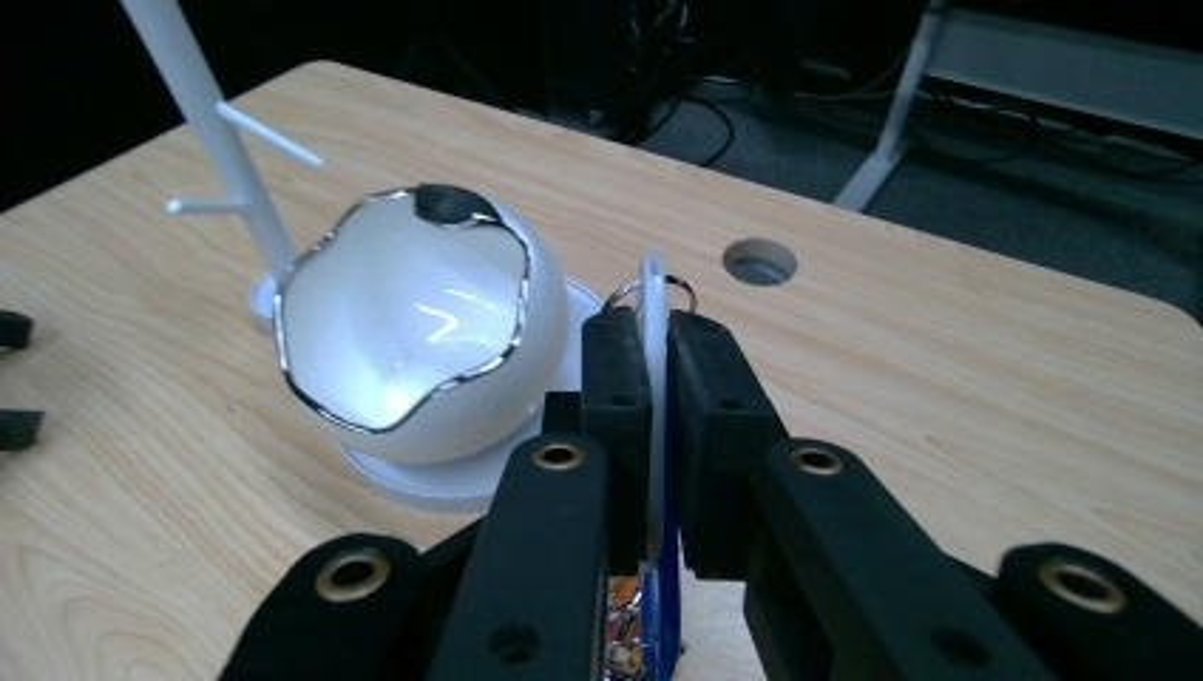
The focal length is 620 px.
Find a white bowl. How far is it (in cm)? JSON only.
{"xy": [424, 305], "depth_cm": 33.9}
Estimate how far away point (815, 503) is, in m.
0.063
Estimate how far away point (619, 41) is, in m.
1.600
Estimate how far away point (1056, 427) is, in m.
0.322
